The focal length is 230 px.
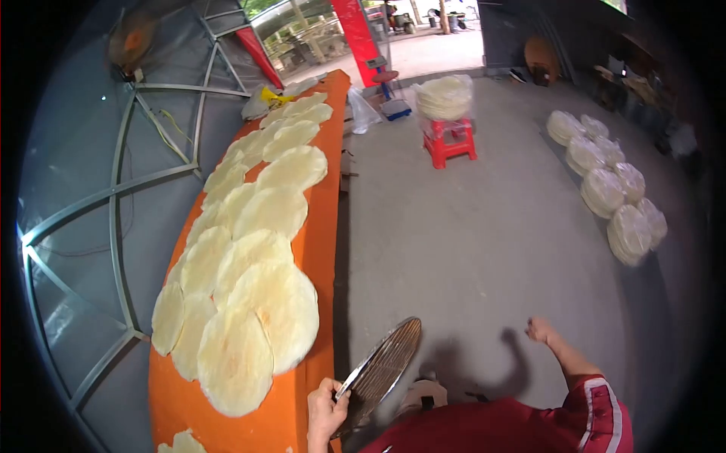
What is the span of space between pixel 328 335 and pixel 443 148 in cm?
151.5

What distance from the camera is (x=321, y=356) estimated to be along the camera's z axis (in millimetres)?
634

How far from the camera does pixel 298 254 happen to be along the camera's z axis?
0.717m

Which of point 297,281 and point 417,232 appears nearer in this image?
point 297,281

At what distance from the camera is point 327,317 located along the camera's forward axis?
77.1 cm

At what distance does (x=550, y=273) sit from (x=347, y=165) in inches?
73.72

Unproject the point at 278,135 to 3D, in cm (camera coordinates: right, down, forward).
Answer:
(-56.6, -55.1, 124.4)

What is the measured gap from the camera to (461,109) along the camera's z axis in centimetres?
131.7

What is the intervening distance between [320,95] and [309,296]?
146.6cm

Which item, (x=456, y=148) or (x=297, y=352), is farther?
(x=456, y=148)

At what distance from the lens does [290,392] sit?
18.14 inches

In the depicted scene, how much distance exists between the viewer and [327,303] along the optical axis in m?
0.801

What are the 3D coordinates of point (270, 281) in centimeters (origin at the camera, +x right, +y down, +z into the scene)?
(-32.0, 17.1, 67.1)

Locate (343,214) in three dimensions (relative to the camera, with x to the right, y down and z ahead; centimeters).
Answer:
(-21.8, -10.1, 178.0)

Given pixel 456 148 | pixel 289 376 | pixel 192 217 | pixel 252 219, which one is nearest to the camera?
pixel 289 376

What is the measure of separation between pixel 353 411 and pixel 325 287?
1.537 ft

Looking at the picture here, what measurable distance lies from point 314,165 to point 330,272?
0.467 meters

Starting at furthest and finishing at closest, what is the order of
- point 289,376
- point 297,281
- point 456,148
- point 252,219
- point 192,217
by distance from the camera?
point 456,148
point 192,217
point 252,219
point 297,281
point 289,376

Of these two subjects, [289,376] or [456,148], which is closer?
[289,376]

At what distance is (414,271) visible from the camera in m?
1.276

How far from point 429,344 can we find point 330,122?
51.53 inches

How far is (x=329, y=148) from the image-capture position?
1.085 meters

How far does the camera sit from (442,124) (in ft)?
4.764
